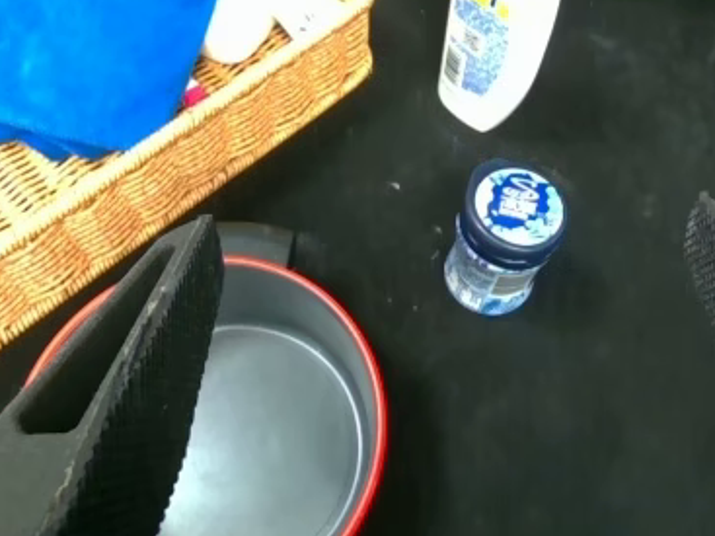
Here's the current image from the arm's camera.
How much distance separates the camera from the pot @ [260, 427]? I need it in millimeters.
=> Close to 315 mm.
How much distance separates the camera from the surface at [88, 0]? I need it in millimeters.
=> Close to 353 mm.
How much distance separates the camera from the tub @ [509, 236]? I need it in millimeters.
=> Close to 269 mm.
How much distance separates the camera from the surface at [651, 279]? I need it in millimeters.
=> Close to 346 mm.
How much distance separates the camera from the surface at [168, 318]? I need it in millimeters.
=> Close to 97 mm.
